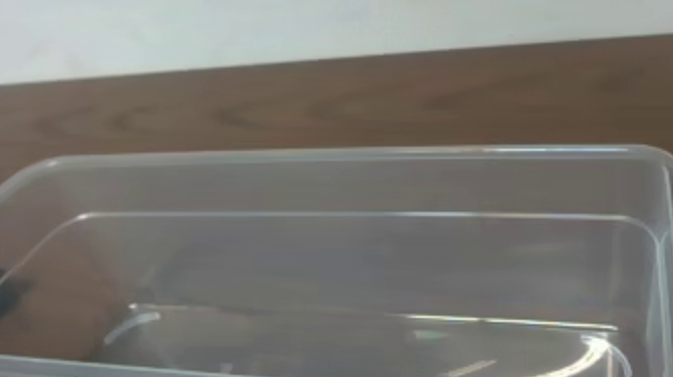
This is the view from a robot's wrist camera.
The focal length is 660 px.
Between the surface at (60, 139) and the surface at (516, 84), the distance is 0.40 metres.
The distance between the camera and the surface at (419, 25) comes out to 0.59 metres.
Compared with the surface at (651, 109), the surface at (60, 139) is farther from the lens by 0.19 metres.
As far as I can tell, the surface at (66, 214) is 0.36 metres from the camera.
